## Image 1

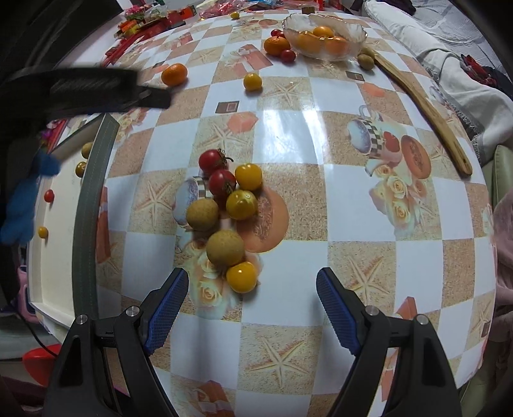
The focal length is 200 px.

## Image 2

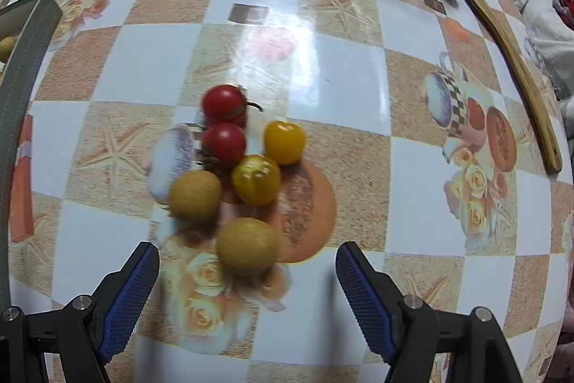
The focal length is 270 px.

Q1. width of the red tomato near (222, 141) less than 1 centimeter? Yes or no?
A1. no

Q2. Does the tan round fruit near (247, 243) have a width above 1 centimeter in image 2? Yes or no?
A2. yes

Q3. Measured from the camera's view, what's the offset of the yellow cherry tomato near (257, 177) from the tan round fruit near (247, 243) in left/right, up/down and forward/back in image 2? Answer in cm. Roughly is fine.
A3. 0 to the right, 3 up, 1 forward

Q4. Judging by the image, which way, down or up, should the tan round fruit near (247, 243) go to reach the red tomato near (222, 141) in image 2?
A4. up

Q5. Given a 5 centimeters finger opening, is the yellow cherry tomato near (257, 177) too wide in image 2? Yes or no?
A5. no

